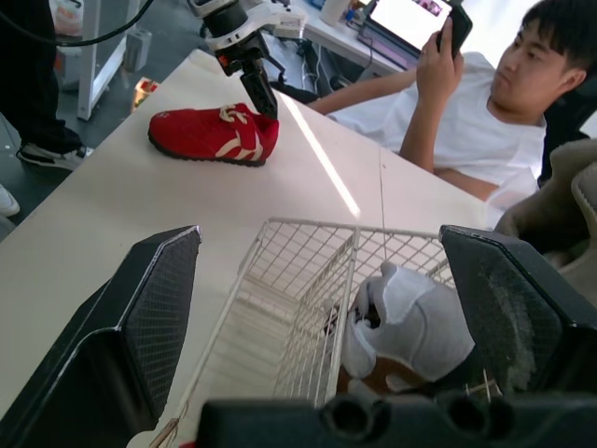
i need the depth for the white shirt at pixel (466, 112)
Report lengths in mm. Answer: around 902 mm
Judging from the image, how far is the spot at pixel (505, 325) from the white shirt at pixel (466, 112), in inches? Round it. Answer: around 38 in
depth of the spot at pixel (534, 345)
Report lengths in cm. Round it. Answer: around 6 cm
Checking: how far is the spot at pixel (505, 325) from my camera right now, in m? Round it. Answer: around 0.07 m
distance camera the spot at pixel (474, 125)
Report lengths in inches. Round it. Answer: around 35 in
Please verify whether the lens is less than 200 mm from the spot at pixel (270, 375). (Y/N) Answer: N
